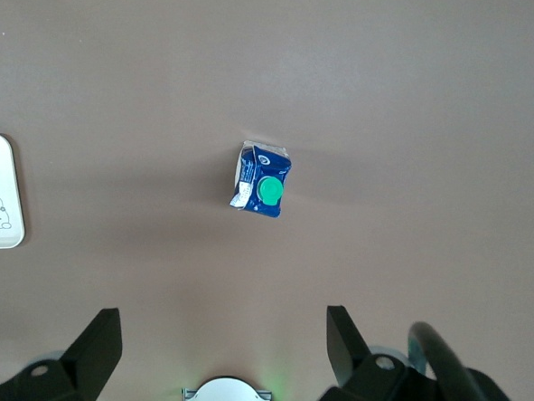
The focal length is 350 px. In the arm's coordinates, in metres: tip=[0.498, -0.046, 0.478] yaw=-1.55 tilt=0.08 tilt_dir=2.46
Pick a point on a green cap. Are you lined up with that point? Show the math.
Green cap: at (269, 188)
Spot straight below the gripper: (247, 192)
Offset right in the picture: about 0.027 m
Offset up in the picture: about 0.004 m
Picture right, in the arm's axes = (cos(yaw), sin(yaw)) = (cos(-1.55), sin(-1.55)) = (0.021, -1.000)
Picture up, in the arm's axes = (-sin(yaw), cos(yaw)) = (1.000, 0.021)
Move = offset right * picture right + offset up * picture up = 0.027 * (0.021, -1.000) + 0.004 * (1.000, 0.021) = (0.005, -0.027) m
Target = tip + move = (0.498, -0.046) + (0.005, -0.027) = (0.503, -0.073) m
Length of the move = sqrt(0.005^2 + (-0.027)^2) = 0.027 m
Lined up (within 0.02 m)? 0.027 >= 0.02, so no
